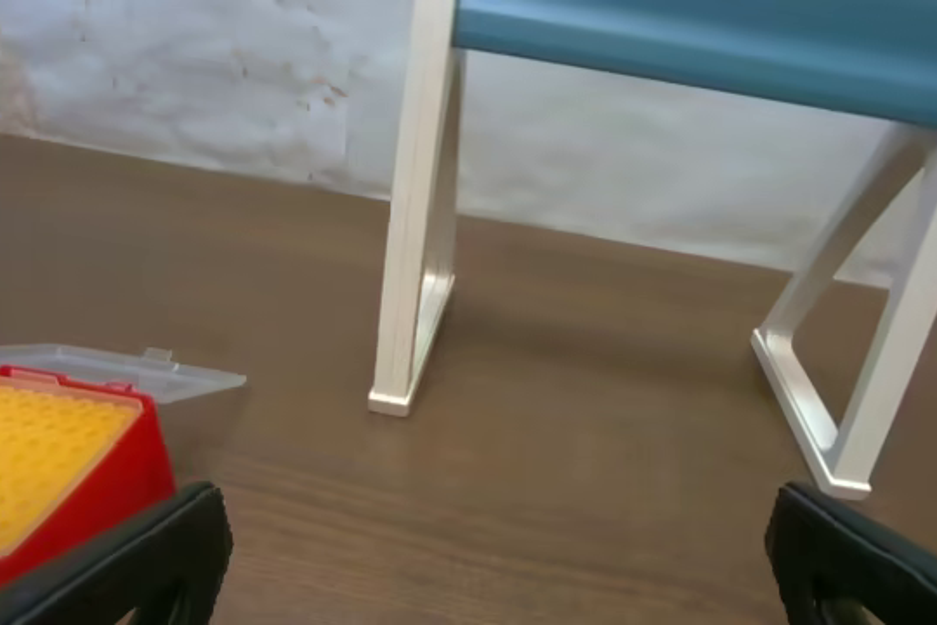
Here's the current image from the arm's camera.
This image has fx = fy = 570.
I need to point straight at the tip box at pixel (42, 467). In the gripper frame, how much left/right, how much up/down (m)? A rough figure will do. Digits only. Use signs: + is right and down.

-0.18, 0.09

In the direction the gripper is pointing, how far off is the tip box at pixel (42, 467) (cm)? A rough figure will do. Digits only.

9

